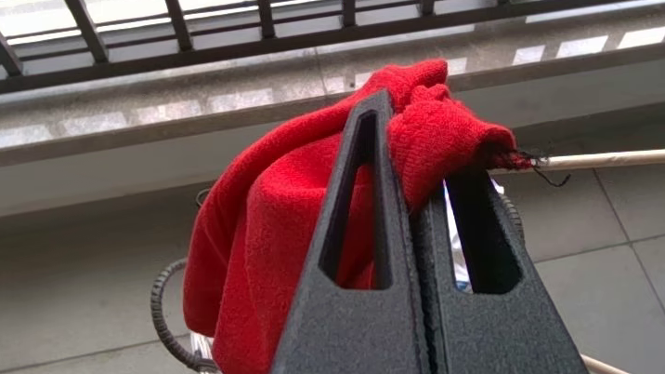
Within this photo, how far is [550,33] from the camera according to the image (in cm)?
100.0

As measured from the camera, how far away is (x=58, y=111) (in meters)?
0.940

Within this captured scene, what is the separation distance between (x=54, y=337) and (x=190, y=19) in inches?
23.02

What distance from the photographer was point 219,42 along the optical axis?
36.32 inches

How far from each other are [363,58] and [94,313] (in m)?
0.637

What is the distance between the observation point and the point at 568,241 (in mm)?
1112

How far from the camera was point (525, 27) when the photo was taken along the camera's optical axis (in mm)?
1008

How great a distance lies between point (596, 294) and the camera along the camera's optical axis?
3.481ft

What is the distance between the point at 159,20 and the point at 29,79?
0.692 ft

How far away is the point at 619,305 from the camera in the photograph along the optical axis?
3.447ft

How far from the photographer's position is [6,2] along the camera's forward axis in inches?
33.30

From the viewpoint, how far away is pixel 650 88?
1118mm

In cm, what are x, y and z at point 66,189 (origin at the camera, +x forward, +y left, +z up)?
(104.2, 45.4, -0.3)

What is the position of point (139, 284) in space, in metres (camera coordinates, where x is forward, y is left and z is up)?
(1.094, 0.341, -0.171)

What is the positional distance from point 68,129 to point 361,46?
1.574 ft

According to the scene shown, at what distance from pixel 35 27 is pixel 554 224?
946mm

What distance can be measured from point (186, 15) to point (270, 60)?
15.0cm

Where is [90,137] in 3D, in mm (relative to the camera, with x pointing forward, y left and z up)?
(922, 368, 77)
